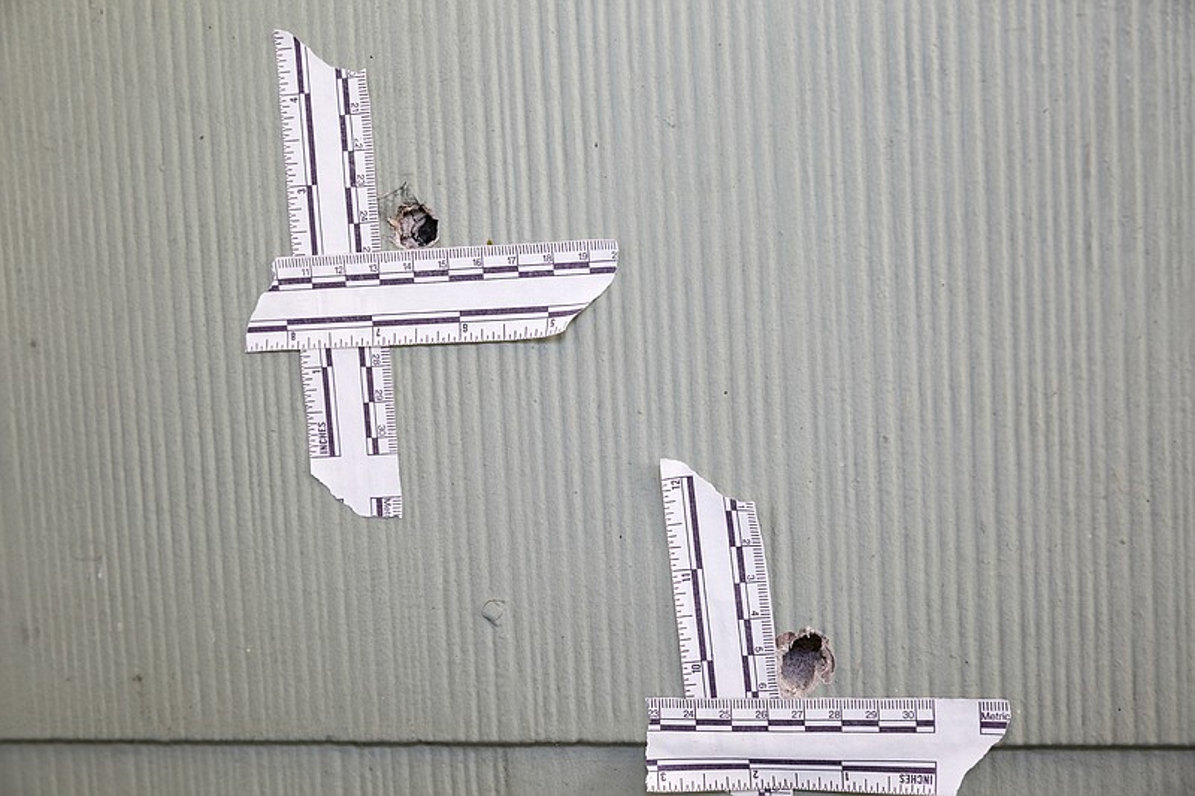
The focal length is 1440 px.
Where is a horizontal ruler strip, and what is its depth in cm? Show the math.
Location: (421, 312)
Edges: (248, 324), (607, 285)
Size in the image = sqrt((607 - 248)**2 + (324 - 285)**2) = 361 px
Actual size ~ 10.3 cm
Distance = focal length * actual size / size in the image = 1440 * 10.3 / 361 = 41.1 cm
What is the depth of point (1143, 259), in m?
0.39
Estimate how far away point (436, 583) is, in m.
0.41
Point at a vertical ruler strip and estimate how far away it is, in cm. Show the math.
Location: (336, 227)
Edges: (292, 35), (363, 514)
Size in the image = sqrt((363 - 292)**2 + (514 - 35)**2) = 484 px
Actual size ~ 13.9 cm
Distance = focal length * actual size / size in the image = 1440 * 13.9 / 484 = 41.4 cm
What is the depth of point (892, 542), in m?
0.40
